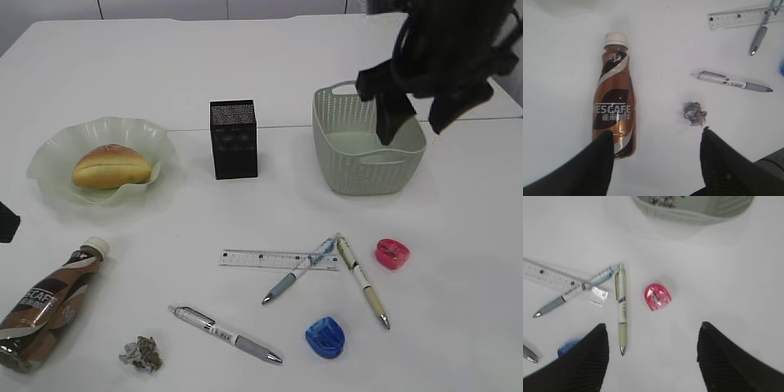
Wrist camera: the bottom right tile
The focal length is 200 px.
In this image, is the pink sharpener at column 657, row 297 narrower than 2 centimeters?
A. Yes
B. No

B

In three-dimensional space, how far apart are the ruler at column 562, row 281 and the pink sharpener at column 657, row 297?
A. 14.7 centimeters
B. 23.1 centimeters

A

